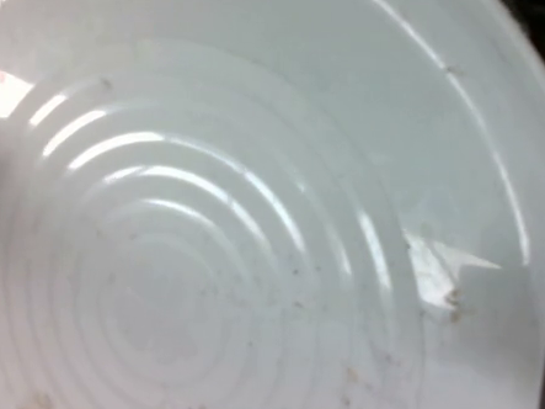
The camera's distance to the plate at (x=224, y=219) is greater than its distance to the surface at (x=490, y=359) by 27mm.
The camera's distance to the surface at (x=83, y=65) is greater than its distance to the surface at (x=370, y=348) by 32mm.
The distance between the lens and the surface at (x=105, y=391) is 180mm.
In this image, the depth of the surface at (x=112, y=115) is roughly 178mm.
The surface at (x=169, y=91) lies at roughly 172mm from the camera.
